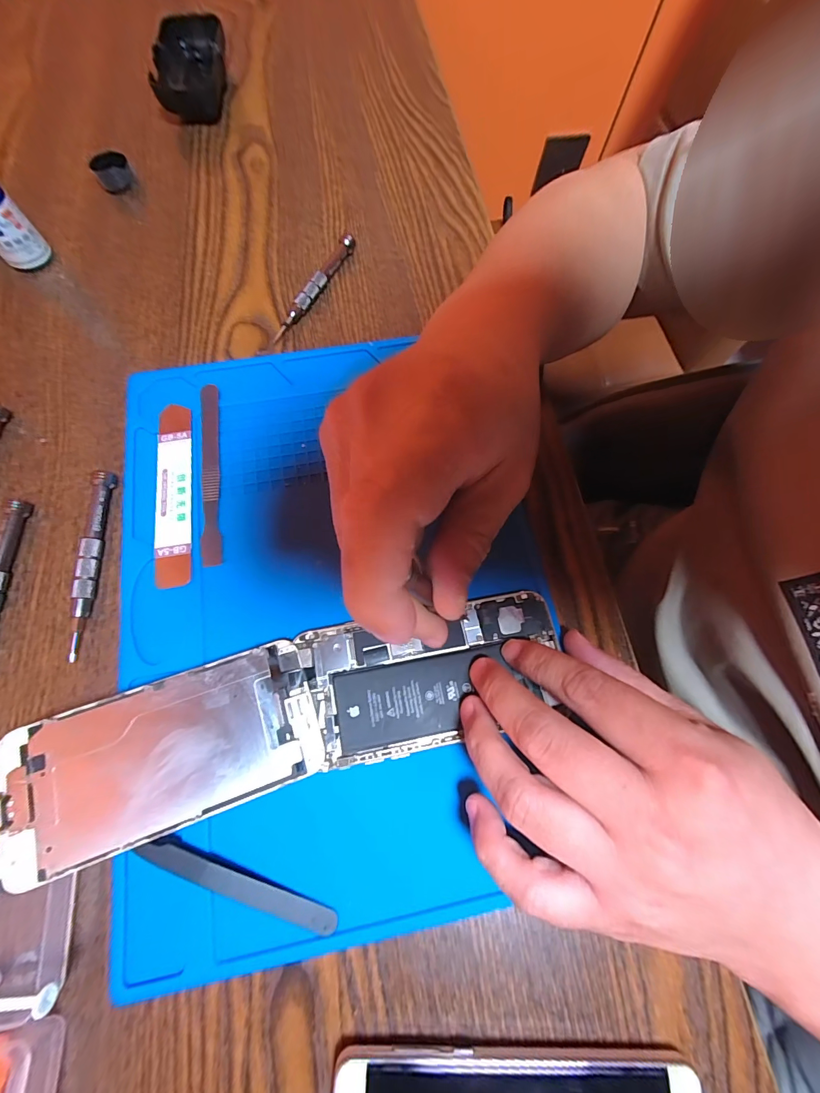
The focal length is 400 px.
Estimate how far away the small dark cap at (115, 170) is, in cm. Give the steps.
Opposite edges: (100, 152), (127, 192)
Real size across the view ≈ 3.8 cm
Size in pixels = √((127 − 100)² + (192 − 152)²) = 48 px
Depth = focal length × real size / size in pixels = 400 × 3.8 / 48 = 31.7 cm
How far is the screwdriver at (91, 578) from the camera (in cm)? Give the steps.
Opposite edges: (105, 471), (70, 663)
Real size across the view ≈ 10.8 cm
Size in pixels = √((105 − 70)² + (663 − 471)²) = 195 px
Depth = focal length × real size / size in pixels = 400 × 10.8 / 195 = 22.2 cm
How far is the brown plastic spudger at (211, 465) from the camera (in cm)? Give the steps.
Opposite edges: (212, 385), (211, 567)
Real size across the view ≈ 11.0 cm
Size in pixels = √((212 − 211)² + (567 − 385)²) = 182 px
Depth = focal length × real size / size in pixels = 400 × 11.0 / 182 = 24.2 cm
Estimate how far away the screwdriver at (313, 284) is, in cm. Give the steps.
Opposite edges: (354, 237), (271, 345)
Real size across the view ≈ 9.7 cm
Size in pixels = √((354 − 271)² + (345 − 237)²) = 136 px
Depth = focal length × real size / size in pixels = 400 × 9.7 / 136 = 28.5 cm
